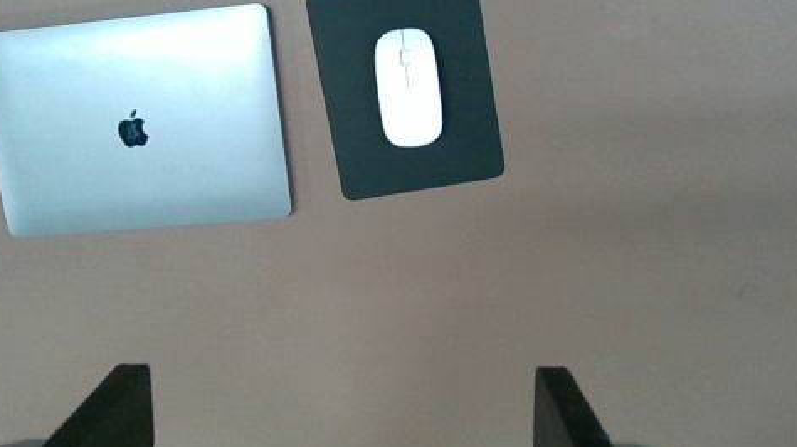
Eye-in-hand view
To push the white mouse away from the shut silver laptop, should I put my hand on the right or left side of the white mouse, as seen from the camera? Return JSON.
Answer:
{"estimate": "left"}
Which way in the image would the white mouse need to slide to cover the shut silver laptop, left or right? Return JSON.
Answer:
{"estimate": "left"}
